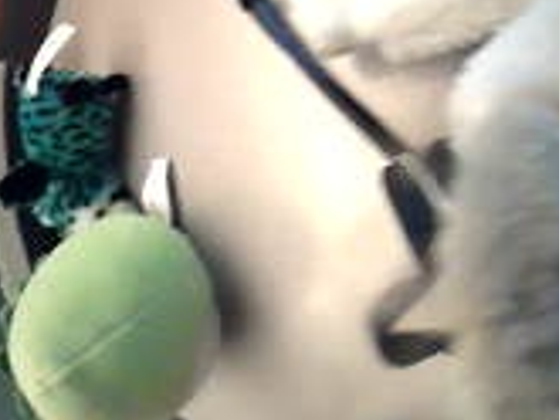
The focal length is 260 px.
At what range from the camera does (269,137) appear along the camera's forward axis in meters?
0.11

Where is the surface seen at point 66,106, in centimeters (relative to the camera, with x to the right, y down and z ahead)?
(-14.7, -6.3, 13.9)

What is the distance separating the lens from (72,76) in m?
0.14

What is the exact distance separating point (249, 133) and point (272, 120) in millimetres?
15

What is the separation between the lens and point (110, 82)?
0.506 feet

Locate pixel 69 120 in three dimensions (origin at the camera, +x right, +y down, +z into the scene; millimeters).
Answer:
(-146, -55, 144)

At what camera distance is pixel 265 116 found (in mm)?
107

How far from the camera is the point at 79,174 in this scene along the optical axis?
0.536 ft

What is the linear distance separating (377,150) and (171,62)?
0.420ft

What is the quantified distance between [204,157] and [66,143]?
0.366ft

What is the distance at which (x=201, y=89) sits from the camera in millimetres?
123

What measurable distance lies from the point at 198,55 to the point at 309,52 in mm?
68

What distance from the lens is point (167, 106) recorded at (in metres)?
0.14

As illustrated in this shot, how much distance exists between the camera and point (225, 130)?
0.400 feet

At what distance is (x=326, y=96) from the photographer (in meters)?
0.09

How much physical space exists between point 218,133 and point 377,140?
7.8 cm

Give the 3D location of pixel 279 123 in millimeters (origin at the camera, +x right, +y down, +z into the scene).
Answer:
(0, -36, 104)
